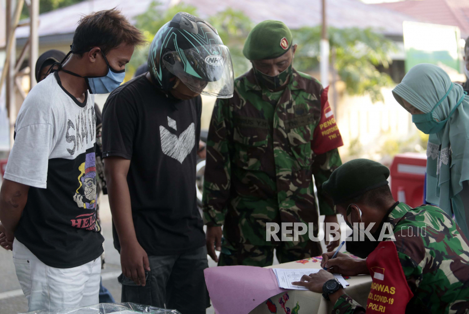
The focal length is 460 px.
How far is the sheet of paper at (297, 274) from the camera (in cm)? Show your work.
Edge pixels: (277, 280), (346, 280)
Actual size ≈ 31.6 cm
Apparent size = 346 - 277 = 69 px
Depth = focal length * actual size / apparent size = 460 * 31.6 / 69 = 210.7 cm
